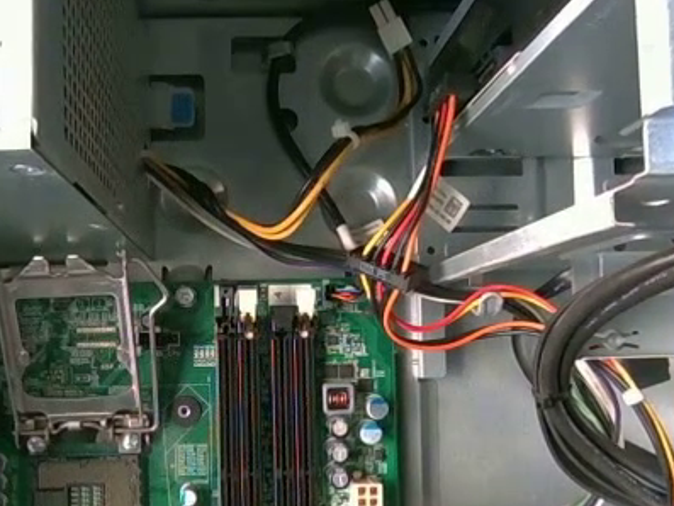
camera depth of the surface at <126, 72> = 21 centimetres
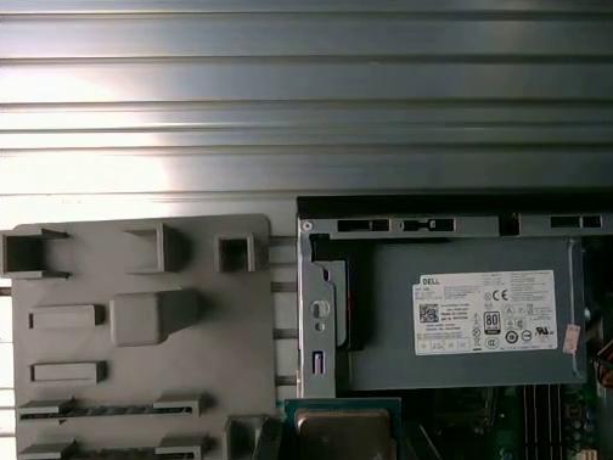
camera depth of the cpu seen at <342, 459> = 15 centimetres
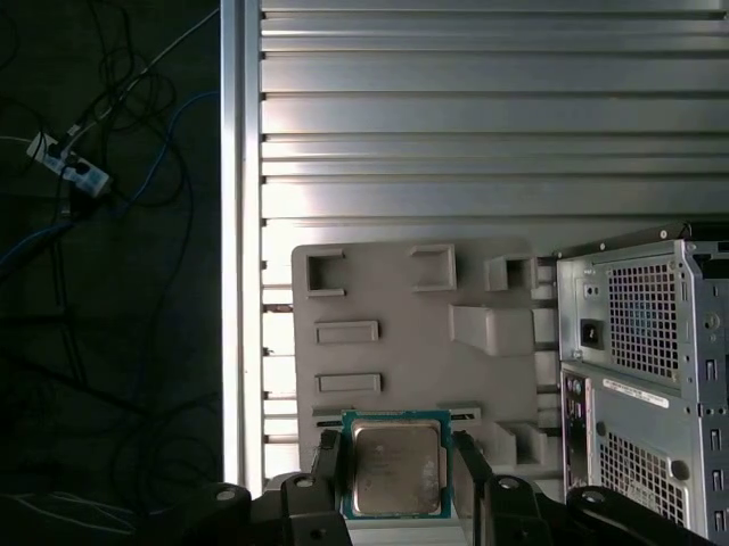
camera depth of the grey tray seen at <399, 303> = 41 centimetres
